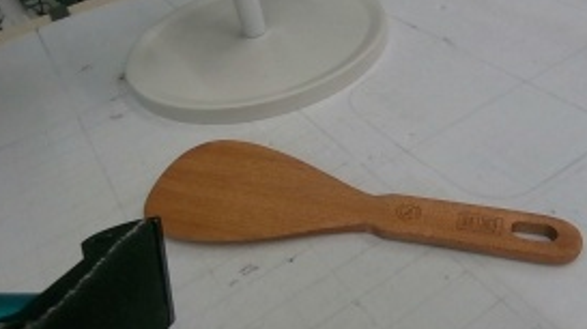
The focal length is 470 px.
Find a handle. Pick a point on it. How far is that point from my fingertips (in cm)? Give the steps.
Where the fingertips would meet: at (378, 241), depth ≈ 11.2 cm
Handle: at (508, 233), depth ≈ 21.0 cm
Ahead = object depth - fingertip depth = 21.0 - 11.2 = 9.8 cm
Right of the fingertips ≈ 6.6 cm
Down from the fingertips ≈ 0.2 cm
Straight-line distance = √(ahead² + right² + down²) = √(9.8² + 6.6² + 0.2²) = 11.8 cm
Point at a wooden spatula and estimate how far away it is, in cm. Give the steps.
Location: (235, 194)
Opposite edges: (152, 187), (504, 209)
Apparent size = √((504 - 152)² + (209 - 187)²) = 353 px
Actual size ≈ 18.8 cm
Distance = focal length × actual size / apparent size = 470 × 18.8 / 353 = 25.0 cm
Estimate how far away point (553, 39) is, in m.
0.33
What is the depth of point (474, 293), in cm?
20.1
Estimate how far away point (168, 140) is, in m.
0.31
